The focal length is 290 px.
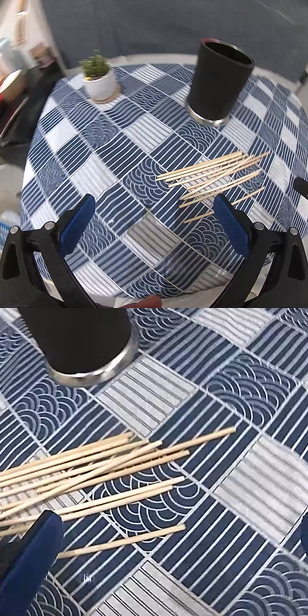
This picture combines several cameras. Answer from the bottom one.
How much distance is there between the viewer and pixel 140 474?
25.6 cm

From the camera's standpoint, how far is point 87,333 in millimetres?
247

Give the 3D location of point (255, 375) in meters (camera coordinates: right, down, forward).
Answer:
(0.102, -0.087, 0.275)

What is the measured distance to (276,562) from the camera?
0.693ft

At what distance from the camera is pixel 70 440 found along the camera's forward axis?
0.279m

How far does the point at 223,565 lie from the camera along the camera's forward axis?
218 millimetres

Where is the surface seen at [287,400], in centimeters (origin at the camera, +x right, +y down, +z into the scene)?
(12.9, -5.8, 25.8)

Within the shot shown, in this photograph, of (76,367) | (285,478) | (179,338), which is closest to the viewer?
(285,478)

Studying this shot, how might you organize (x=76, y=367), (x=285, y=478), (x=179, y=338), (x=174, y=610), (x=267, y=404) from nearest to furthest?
(x=174, y=610), (x=285, y=478), (x=267, y=404), (x=76, y=367), (x=179, y=338)

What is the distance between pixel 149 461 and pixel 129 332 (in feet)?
0.471

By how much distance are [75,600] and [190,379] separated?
0.234 meters

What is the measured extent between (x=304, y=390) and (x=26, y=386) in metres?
0.309

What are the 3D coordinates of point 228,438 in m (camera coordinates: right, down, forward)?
(0.066, -0.021, 0.256)

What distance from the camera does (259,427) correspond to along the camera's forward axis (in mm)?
255

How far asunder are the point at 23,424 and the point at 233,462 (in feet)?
0.722

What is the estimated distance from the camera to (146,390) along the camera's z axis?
0.941ft

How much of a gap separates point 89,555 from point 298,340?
31.3 centimetres

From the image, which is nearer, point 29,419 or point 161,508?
point 161,508

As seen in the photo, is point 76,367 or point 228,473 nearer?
point 228,473

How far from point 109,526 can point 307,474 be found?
17.7 centimetres

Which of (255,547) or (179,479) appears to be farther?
(179,479)

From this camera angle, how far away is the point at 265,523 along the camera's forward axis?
0.734ft

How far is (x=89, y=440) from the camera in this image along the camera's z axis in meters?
0.276
